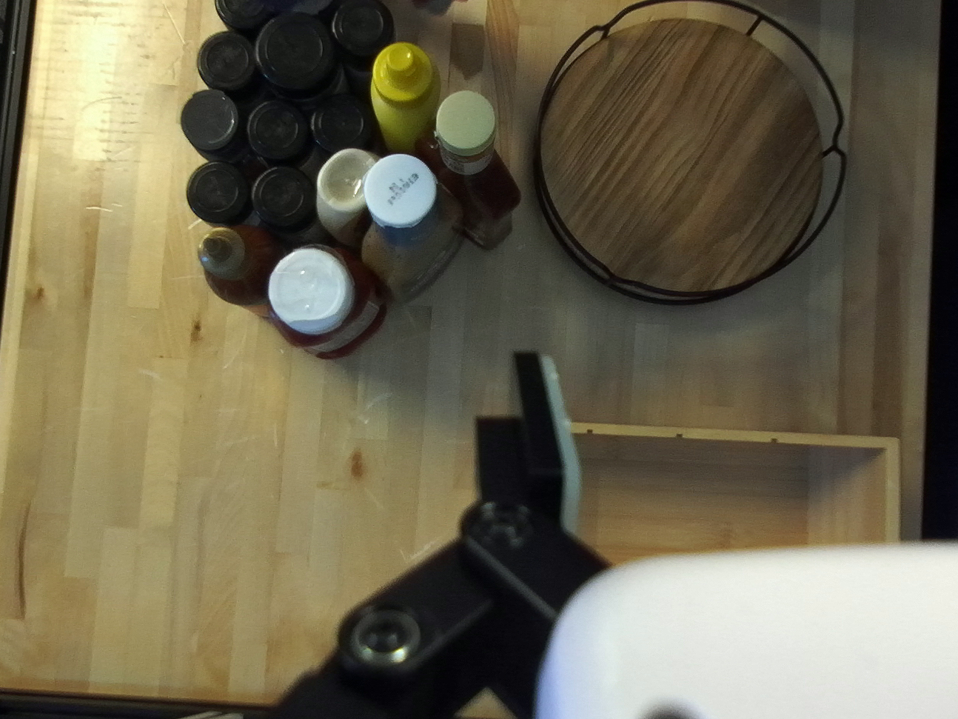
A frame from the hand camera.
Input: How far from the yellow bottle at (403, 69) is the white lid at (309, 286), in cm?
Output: 15.2 cm
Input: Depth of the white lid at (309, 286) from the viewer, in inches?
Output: 19.4 in
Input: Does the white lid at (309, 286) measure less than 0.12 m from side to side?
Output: yes
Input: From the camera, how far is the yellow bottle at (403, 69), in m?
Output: 0.500 m
